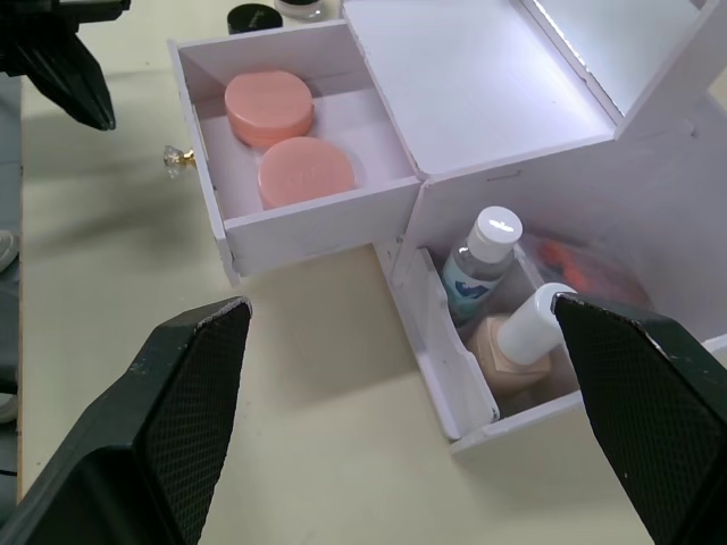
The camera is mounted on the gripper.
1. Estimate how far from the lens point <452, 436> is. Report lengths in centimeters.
About 26.7 centimeters.
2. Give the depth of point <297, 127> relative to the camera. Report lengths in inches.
Close to 10.8 inches.
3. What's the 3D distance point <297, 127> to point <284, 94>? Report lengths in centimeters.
2.6 centimeters or so.
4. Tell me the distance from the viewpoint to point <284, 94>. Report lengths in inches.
I'd say 11.1 inches.
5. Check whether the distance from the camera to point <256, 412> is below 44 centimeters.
yes
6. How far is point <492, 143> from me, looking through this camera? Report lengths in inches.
About 9.4 inches.
